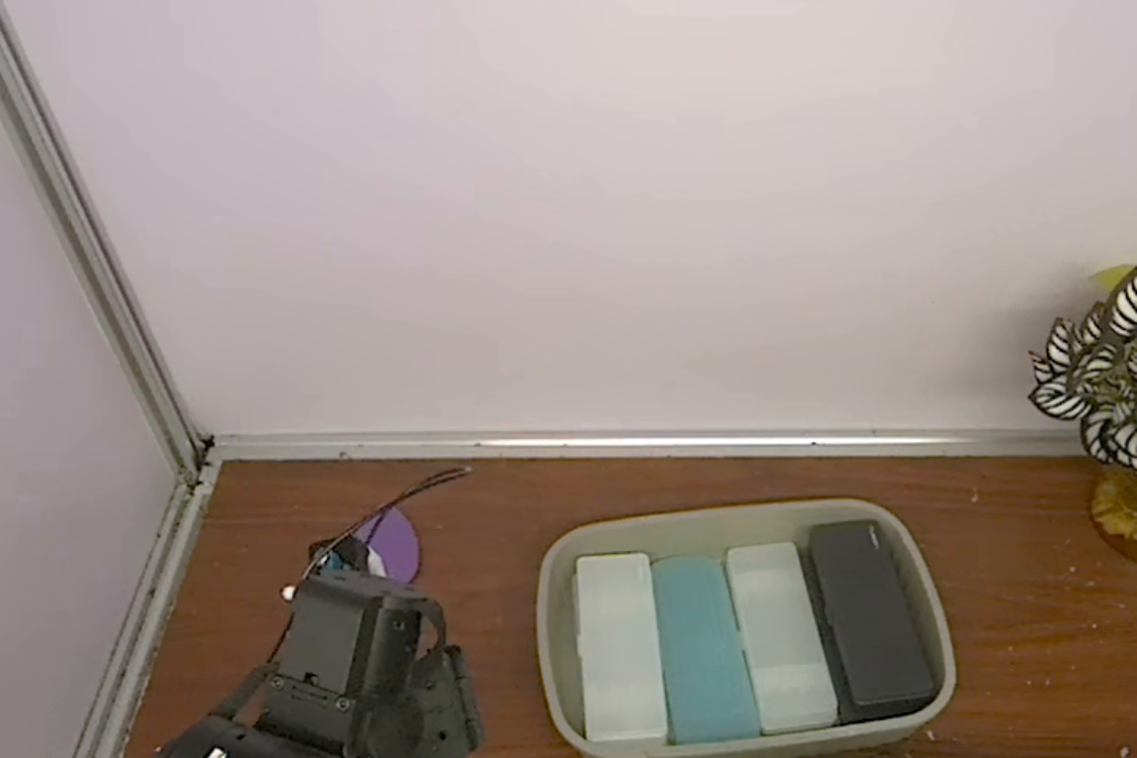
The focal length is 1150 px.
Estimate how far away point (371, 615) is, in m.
0.573
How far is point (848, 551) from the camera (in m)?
1.084
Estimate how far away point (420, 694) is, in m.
0.691
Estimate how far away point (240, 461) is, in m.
1.244
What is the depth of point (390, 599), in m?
0.584
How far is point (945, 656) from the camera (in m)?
0.993
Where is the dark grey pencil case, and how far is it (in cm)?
(878, 654), 101.0 cm
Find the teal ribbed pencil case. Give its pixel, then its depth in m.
(706, 671), 1.035 m
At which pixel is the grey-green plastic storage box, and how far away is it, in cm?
(777, 626), 105.6 cm
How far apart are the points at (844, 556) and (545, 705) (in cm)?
32.0
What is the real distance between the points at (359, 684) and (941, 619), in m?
0.590
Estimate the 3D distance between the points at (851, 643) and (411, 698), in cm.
46.2
